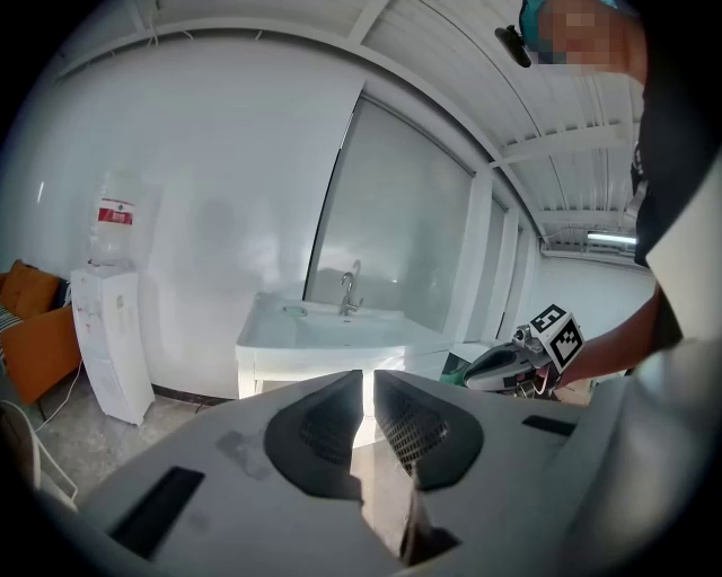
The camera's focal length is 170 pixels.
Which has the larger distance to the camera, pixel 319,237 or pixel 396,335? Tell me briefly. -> pixel 319,237
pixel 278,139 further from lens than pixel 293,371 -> yes
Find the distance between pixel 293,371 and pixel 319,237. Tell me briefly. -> Roughly 82.3 centimeters.
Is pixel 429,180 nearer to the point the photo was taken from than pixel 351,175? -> no
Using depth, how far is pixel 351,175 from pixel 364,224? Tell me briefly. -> It comes to 37.1 centimeters.
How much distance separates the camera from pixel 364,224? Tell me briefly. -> That's 117.2 centimeters.
